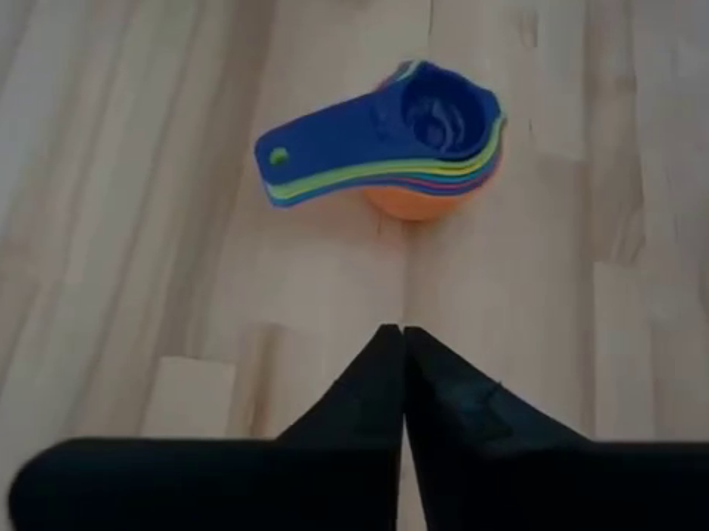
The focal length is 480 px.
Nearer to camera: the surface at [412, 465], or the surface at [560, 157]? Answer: surface at [412, 465]
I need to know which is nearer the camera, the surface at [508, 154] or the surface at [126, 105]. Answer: surface at [126, 105]
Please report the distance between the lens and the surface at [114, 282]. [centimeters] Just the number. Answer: 26.8
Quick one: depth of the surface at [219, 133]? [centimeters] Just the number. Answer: 30.3
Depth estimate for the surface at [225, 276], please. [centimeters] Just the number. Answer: 28.1
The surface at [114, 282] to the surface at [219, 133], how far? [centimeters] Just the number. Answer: 11.0
